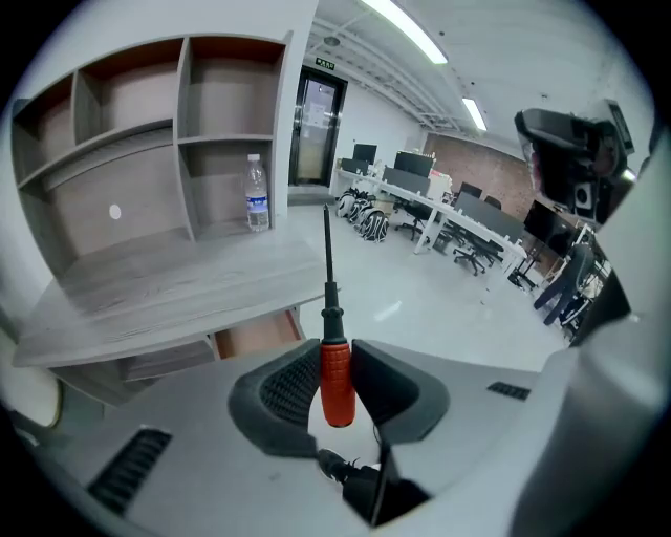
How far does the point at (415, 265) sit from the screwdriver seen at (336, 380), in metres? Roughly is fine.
Estimated: 2.05 metres.
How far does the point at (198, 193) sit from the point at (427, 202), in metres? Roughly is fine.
Estimated: 2.23 metres.
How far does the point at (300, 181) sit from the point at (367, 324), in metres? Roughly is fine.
Estimated: 3.02 metres.
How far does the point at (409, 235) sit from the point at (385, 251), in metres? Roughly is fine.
Estimated: 0.96 metres.
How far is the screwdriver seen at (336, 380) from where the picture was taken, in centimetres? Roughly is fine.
Its depth is about 10 centimetres.
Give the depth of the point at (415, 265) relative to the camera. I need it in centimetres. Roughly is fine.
That's 189 centimetres.
